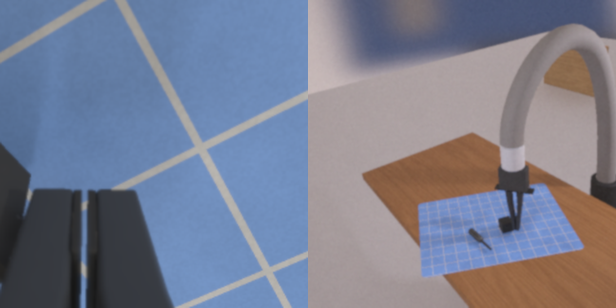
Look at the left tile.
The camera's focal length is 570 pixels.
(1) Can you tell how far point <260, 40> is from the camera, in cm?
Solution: 9.8
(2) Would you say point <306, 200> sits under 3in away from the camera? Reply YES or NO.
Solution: NO
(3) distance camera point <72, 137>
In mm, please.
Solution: 102
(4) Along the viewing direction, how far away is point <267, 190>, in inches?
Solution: 4.4
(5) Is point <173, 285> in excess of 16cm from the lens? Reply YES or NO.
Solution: NO
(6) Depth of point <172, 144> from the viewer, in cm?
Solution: 10.5
